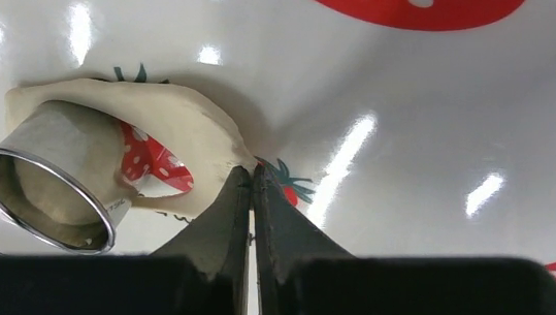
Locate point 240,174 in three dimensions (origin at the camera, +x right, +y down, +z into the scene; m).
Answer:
(-0.011, 0.005, 0.133)

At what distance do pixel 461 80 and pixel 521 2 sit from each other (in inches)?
0.97

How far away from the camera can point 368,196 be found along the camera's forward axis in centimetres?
16.4

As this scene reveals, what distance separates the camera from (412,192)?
0.16 m

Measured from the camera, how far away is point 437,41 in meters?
0.11

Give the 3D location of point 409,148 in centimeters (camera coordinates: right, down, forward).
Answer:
(4.1, -0.3, 14.2)

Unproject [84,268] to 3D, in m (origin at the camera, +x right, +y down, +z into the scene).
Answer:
(-0.015, 0.008, 0.034)

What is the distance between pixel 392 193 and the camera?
0.523 feet

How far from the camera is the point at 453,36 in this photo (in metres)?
0.11

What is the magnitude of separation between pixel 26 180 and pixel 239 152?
8.8 centimetres

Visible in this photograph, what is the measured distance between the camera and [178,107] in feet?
0.50

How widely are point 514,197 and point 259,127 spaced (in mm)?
85

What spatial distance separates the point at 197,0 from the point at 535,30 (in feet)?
0.29

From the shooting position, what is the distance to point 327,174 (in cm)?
16.2

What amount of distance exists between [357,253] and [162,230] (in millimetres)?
100

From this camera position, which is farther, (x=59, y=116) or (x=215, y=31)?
(x=59, y=116)

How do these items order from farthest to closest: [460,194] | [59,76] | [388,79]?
[59,76], [460,194], [388,79]

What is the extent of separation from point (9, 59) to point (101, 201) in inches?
2.80

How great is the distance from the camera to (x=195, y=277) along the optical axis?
40 millimetres

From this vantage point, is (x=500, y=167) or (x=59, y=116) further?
(x=59, y=116)

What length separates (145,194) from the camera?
205 millimetres

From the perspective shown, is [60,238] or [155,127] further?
[60,238]

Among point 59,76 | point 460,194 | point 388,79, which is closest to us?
point 388,79
